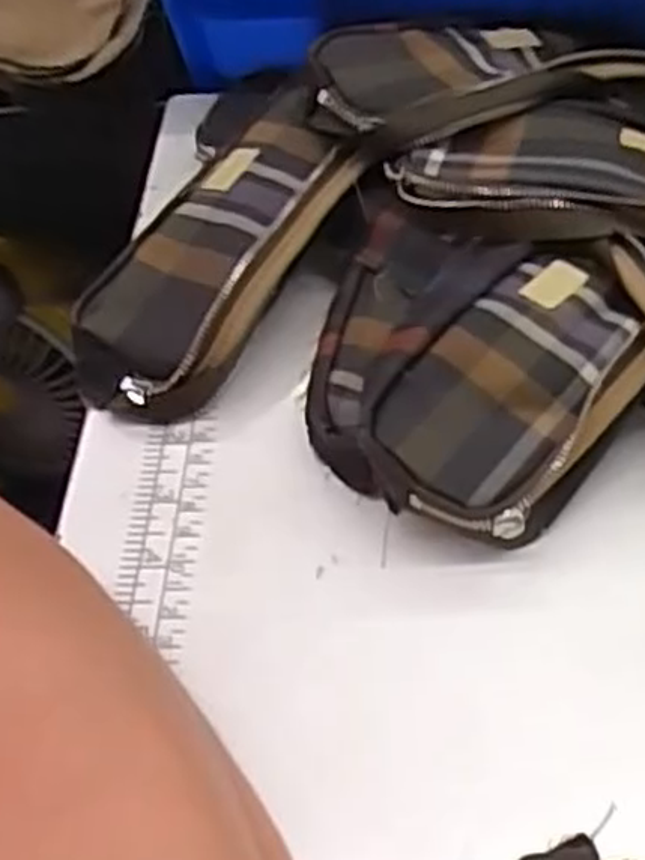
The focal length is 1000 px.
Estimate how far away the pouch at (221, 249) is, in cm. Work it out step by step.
Endpoints: (333, 135), (94, 406)
Physical size ~ 13.6 cm
Size in the image = sqrt((333 - 94)**2 + (406 - 135)**2) = 361 px
Distance = focal length * physical size / size in the image = 1000 * 13.6 / 361 = 37.7 cm
